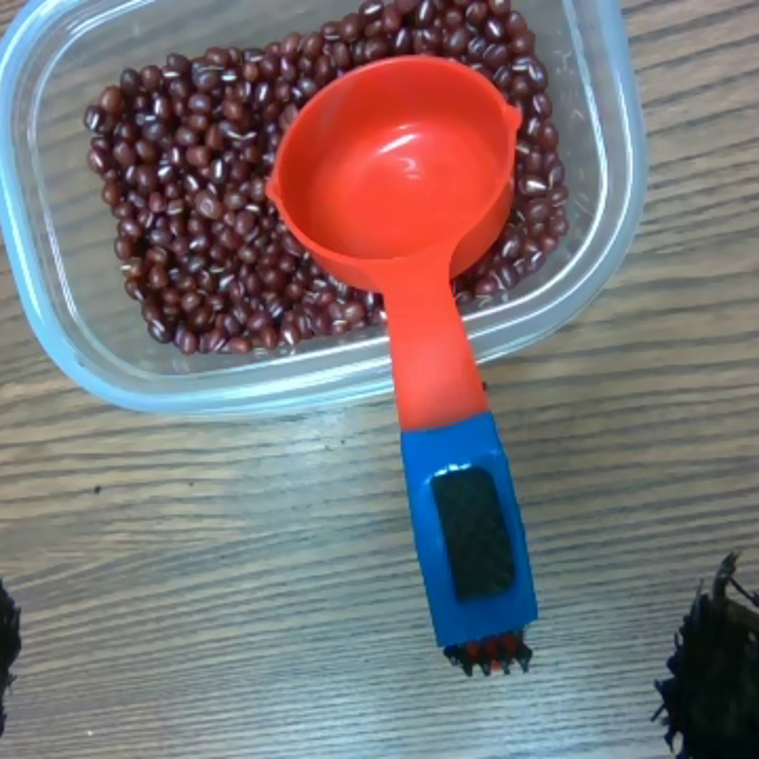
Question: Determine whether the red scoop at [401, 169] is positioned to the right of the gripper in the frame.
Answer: yes

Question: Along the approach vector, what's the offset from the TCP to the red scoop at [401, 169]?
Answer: The red scoop at [401, 169] is 13.7 cm ahead.

